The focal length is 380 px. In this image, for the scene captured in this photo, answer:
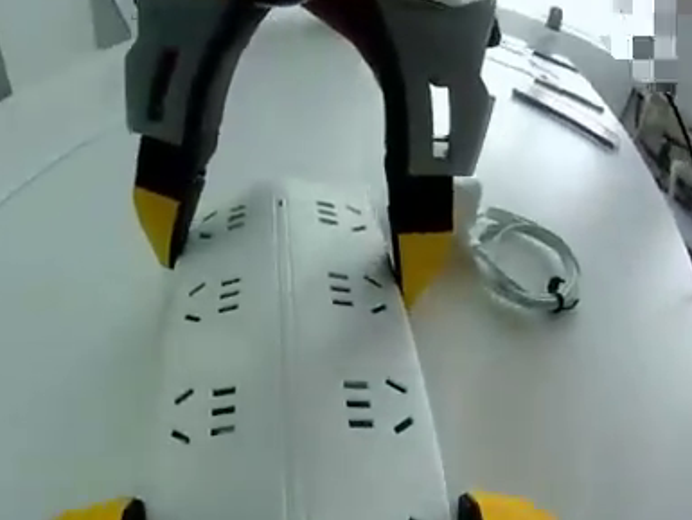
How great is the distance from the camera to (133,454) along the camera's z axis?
11.0cm

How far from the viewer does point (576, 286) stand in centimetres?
18.8

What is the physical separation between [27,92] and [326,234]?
0.818m

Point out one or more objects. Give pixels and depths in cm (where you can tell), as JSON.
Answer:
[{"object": "coiled cable", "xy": [523, 260]}, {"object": "power strip", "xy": [286, 414], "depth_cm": 9.8}]

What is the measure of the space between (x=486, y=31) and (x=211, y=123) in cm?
9.4

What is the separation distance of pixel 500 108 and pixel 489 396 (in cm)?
39.3

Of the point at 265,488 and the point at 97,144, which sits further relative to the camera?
the point at 97,144

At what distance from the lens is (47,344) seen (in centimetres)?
13.8

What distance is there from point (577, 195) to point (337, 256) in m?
0.255

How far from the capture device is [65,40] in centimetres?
172.0

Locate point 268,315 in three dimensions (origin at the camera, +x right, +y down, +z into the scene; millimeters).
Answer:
(-25, 18, 123)

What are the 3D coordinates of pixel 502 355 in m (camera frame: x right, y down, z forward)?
(0.072, 0.040, 0.160)

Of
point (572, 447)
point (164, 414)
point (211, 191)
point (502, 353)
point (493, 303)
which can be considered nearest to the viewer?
point (164, 414)

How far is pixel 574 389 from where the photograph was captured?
149 mm

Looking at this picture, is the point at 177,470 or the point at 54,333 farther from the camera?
the point at 54,333

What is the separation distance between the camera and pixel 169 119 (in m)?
0.112

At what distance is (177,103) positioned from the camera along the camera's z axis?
10.8 centimetres

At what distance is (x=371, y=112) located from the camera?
1.137ft
